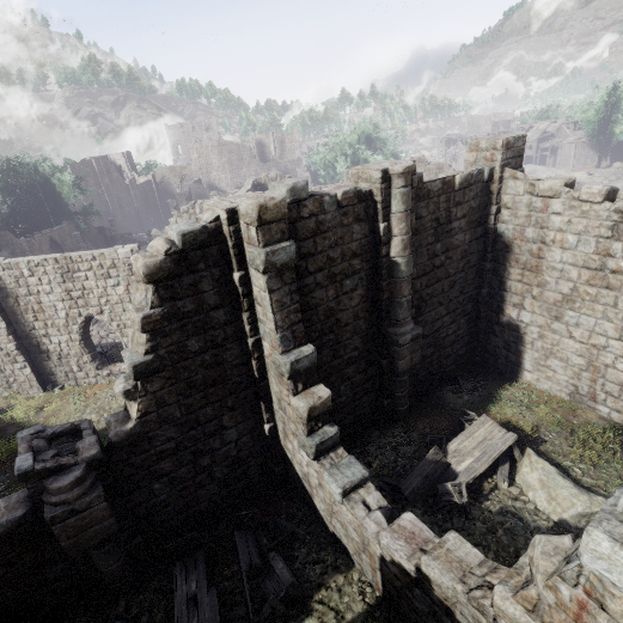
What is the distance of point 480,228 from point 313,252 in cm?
680

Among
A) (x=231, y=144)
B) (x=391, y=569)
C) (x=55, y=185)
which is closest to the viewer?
(x=391, y=569)

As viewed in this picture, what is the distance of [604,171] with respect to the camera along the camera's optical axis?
2359 inches

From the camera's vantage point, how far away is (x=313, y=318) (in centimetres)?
1044

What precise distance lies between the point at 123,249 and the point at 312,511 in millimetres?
12901

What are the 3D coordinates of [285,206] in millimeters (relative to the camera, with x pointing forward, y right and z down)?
(7740, -518, -2101)

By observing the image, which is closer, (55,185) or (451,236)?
(451,236)

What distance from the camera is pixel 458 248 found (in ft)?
42.2

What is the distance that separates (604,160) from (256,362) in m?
88.2

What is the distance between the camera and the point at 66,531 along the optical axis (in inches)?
297

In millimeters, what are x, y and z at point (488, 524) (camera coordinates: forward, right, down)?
(9237, 4394, 5277)

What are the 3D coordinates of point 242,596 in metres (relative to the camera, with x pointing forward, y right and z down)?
(8.55, -1.57, 6.48)

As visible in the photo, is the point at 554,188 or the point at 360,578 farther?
the point at 554,188

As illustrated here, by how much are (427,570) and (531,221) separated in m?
10.7

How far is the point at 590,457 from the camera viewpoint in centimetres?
1056

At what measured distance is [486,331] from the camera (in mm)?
14894

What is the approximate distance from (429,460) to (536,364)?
594 cm

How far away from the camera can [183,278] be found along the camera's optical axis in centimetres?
816

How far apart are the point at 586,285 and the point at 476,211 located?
4.00 metres

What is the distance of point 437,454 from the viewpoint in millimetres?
10882

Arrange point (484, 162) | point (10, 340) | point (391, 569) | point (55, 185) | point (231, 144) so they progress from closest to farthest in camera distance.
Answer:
point (391, 569)
point (484, 162)
point (10, 340)
point (55, 185)
point (231, 144)

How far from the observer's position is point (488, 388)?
13978 millimetres

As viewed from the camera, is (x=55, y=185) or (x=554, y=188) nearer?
(x=554, y=188)
